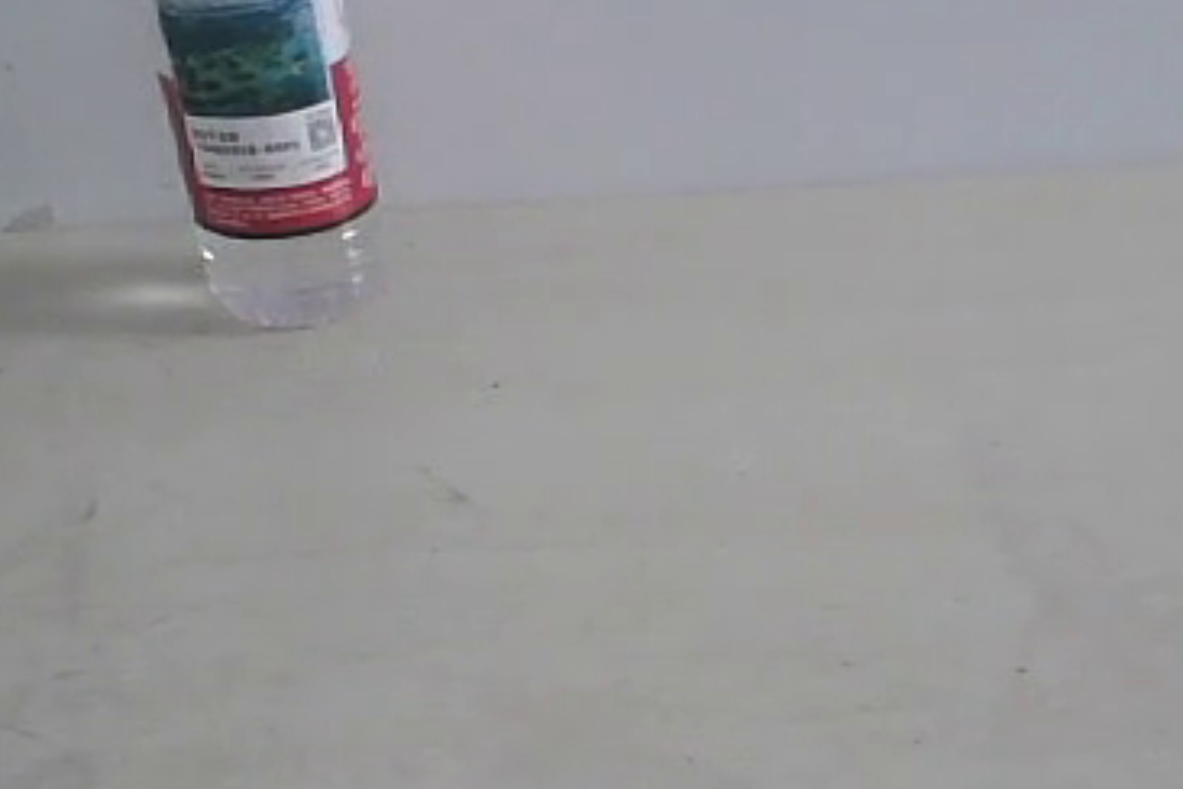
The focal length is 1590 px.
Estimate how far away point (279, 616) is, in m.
0.444
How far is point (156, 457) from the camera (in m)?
0.518
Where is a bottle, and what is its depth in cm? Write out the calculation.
Pixel: (250, 4)
Opposite edges: (176, 129), (361, 97)
Size in pixels = √((361 - 176)² + (129 - 97)²) = 188 px
Physical size ≈ 6.3 cm
Distance from the camera = focal length · physical size / size in pixels = 1590 · 6.3 / 188 = 53.3 cm
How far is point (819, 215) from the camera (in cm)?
65.9
